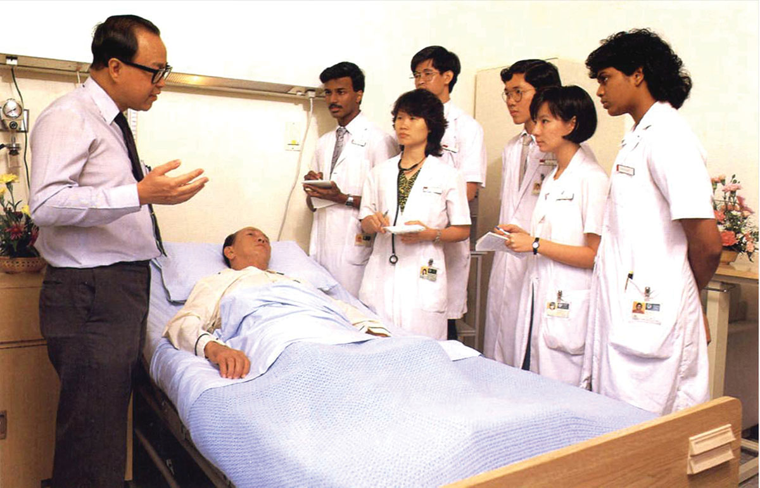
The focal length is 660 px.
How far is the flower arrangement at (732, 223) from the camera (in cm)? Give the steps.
Endpoints: (731, 175), (751, 262)
True size ≈ 41.5 cm
Size in pixels = sqrt((751 - 731)^2 + (262 - 175)^2) = 89 px
Depth = focal length * true size / size in pixels = 660 * 41.5 / 89 = 307.8 cm
